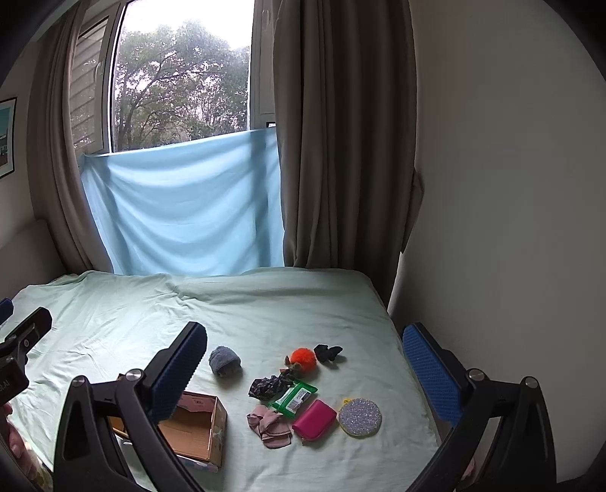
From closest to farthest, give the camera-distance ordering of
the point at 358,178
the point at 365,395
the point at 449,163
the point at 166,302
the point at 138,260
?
the point at 365,395
the point at 449,163
the point at 166,302
the point at 358,178
the point at 138,260

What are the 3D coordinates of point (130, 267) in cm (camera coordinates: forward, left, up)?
(110.7, 103.1, -6.1)

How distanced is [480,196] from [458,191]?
0.100 metres

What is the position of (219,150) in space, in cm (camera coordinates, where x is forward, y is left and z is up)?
(90.6, 37.0, 47.0)

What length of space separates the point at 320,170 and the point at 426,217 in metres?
0.427

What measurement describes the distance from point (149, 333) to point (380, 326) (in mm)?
767

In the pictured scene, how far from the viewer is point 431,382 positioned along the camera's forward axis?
0.266 ft

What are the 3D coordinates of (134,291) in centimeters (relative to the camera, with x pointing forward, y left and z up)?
(80.1, 72.6, -15.0)

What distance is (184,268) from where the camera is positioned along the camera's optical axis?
3.708 feet

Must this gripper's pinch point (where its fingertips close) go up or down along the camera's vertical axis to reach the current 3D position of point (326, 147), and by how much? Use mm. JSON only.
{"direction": "up", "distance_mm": 424}

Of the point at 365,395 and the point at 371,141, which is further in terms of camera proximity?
the point at 371,141

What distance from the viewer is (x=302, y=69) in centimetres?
60.3

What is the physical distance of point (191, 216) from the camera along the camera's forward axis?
1.021m

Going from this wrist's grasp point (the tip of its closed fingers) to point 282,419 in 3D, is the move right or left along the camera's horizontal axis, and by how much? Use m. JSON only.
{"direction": "left", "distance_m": 0.047}

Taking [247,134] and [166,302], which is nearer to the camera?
[166,302]

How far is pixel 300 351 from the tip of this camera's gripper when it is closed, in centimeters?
48.4

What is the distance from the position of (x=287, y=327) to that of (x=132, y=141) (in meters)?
1.171

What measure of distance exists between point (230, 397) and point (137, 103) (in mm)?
1346

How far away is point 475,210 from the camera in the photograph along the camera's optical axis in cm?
49.8

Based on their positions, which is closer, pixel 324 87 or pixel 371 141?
pixel 324 87

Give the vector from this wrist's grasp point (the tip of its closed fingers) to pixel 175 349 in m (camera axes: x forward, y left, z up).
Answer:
(-0.046, 0.056, -0.003)

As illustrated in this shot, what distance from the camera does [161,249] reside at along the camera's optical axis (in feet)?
3.528

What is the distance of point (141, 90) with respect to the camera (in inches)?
28.64

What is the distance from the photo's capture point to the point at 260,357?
60.2cm

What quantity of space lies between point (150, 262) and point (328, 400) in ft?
3.776

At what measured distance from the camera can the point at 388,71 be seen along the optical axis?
0.600 metres

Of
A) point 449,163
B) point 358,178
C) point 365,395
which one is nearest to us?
point 365,395
